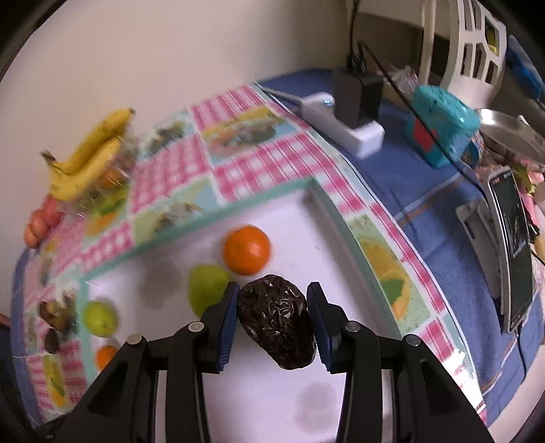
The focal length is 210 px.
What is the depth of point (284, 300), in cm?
10.3
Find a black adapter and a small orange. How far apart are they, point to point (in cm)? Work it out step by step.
Black adapter: at (356, 91), depth: about 15.9 cm
Small orange: at (247, 246), depth: about 15.0 cm
Offset in the image plane: about 18.1 cm
Depth offset = 15.9 - 15.0 = 0.9 cm
Distance = sqrt(offset in the image plane^2 + depth offset^2) = sqrt(18.1^2 + 0.9^2) = 18.1 cm
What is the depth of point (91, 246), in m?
0.22
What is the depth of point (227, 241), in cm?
15.7
